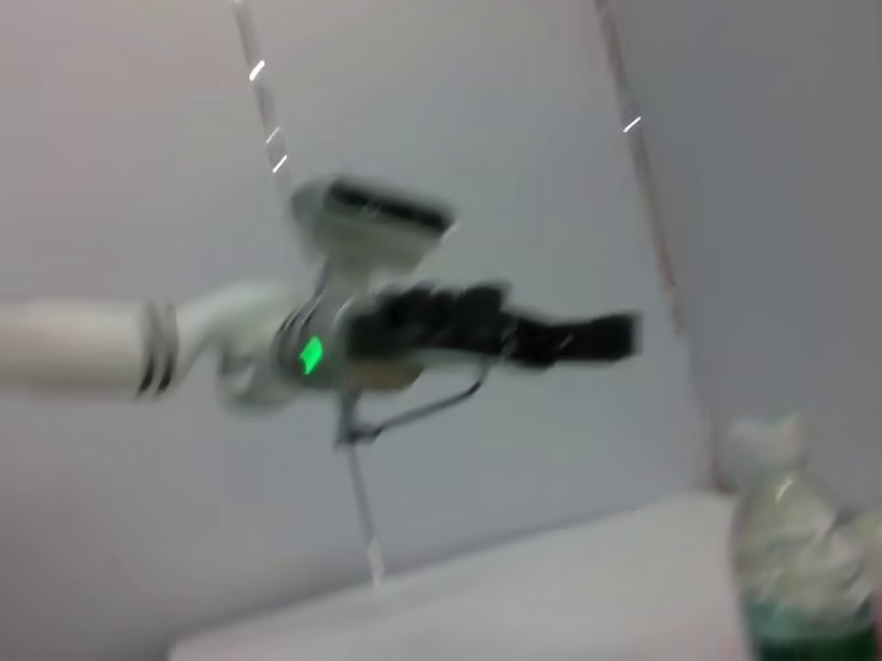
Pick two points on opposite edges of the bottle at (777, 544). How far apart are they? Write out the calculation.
Physical size: about 5.3 cm
Edges: (733, 549), (853, 536)
Apparent size = sqrt((853 - 733)^2 + (549 - 536)^2) = 121 px
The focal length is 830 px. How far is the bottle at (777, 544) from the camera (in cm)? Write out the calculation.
Depth = focal length * physical size / apparent size = 830 * 5.3 / 121 = 36.4 cm
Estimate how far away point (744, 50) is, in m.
0.76
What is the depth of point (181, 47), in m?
0.84
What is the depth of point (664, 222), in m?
0.95
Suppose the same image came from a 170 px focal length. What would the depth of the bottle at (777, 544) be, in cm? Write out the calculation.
Depth = focal length * physical size / apparent size = 170 * 5.3 / 121 = 7.4 cm
